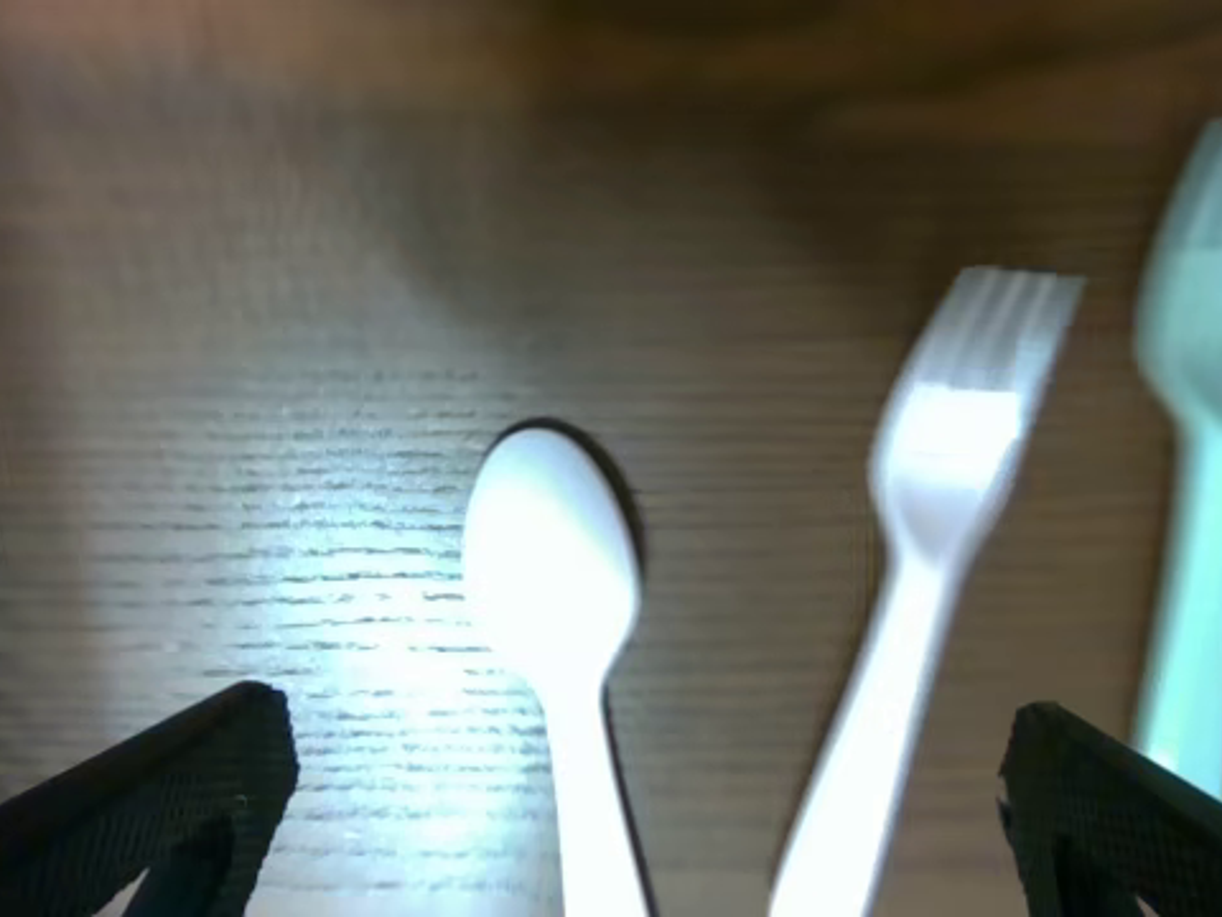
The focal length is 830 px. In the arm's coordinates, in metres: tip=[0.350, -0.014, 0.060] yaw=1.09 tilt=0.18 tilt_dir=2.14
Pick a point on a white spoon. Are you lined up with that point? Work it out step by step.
White spoon: at (551, 561)
Where the gripper would land: (610, 537)
Error right in the picture ~ -0.012 m
Error up in the picture ~ -0.004 m
Picture right, in the arm's axes = (cos(yaw), sin(yaw)) = (cos(1.09), sin(1.09)) = (0.462, 0.887)
Picture up, in the arm's axes = (-sin(yaw), cos(yaw)) = (-0.887, 0.462)
Move = error right * picture right + error up * picture up = -0.012 * (0.462, 0.887) + (-0.004) * (-0.887, 0.462) = (-0.002, -0.012) m
Target = tip + move = (0.350, -0.014) + (-0.002, -0.012) = (0.348, -0.026) m
Distance to move = sqrt((-0.002)**2 + (-0.012)**2) = 0.012 m
Lined up (within 0.02 m)? 0.012 < 0.02, so yes
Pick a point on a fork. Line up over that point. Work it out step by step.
Fork: at (968, 390)
Where the gripper would land: (610, 537)
Error right in the picture ~ 0.068 m
Error up in the picture ~ 0.029 m
Picture right, in the arm's axes = (cos(yaw), sin(yaw)) = (cos(1.09), sin(1.09)) = (0.462, 0.887)
Picture up, in the arm's axes = (-sin(yaw), cos(yaw)) = (-0.887, 0.462)
Move = error right * picture right + error up * picture up = 0.068 * (0.462, 0.887) + 0.029 * (-0.887, 0.462) = (0.006, 0.074) m
Target = tip + move = (0.350, -0.014) + (0.006, 0.074) = (0.356, 0.060) m
Distance to move = sqrt(0.006**2 + 0.074**2) = 0.074 m
Lined up to begin with (within 0.02 m)? 0.074 >= 0.02, so no
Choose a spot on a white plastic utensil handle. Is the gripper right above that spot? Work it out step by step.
White plastic utensil handle: at (828, 877)
Where the gripper would land: (610, 537)
Error right in the picture ~ 0.051 m
Error up in the picture ~ -0.086 m
Picture right, in the arm's axes = (cos(yaw), sin(yaw)) = (cos(1.09), sin(1.09)) = (0.462, 0.887)
Picture up, in the arm's axes = (-sin(yaw), cos(yaw)) = (-0.887, 0.462)
Move = error right * picture right + error up * picture up = 0.051 * (0.462, 0.887) + (-0.086) * (-0.887, 0.462) = (0.100, 0.006) m
Target = tip + move = (0.350, -0.014) + (0.100, 0.006) = (0.450, -0.008) m
Distance to move = sqrt(0.100**2 + 0.006**2) = 0.100 m
Lined up (within 0.02 m)? 0.100 >= 0.02, so no
